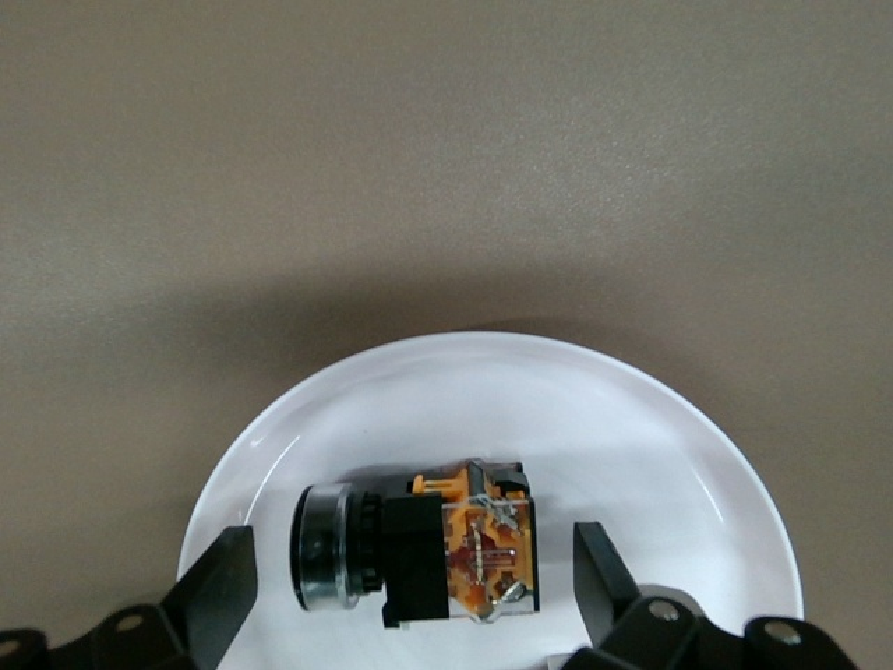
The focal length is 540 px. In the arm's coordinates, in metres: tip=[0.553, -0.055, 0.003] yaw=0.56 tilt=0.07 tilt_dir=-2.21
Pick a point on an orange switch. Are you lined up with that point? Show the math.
Orange switch: at (419, 546)
Going straight down, the gripper lands at: (413, 533)
Offset right in the picture ≈ 0.005 m
Offset up in the picture ≈ 0.005 m, ignoring height (the point only appears below the landing spot because of the viewpoint)
Picture right, in the arm's axes = (cos(yaw), sin(yaw)) = (cos(0.56), sin(0.56)) = (0.847, 0.531)
Picture up, in the arm's axes = (-sin(yaw), cos(yaw)) = (-0.531, 0.847)
Move = offset right · picture right + offset up · picture up = 0.005 · (0.847, 0.531) + 0.005 · (-0.531, 0.847) = (0.002, 0.007) m
Goal = tip + move = (0.553, -0.055) + (0.002, 0.007) = (0.555, -0.048) m
Distance to move = √(0.002² + 0.007²) = 0.007 m
Lined up (within 0.02 m)? 0.007 < 0.02, so yes
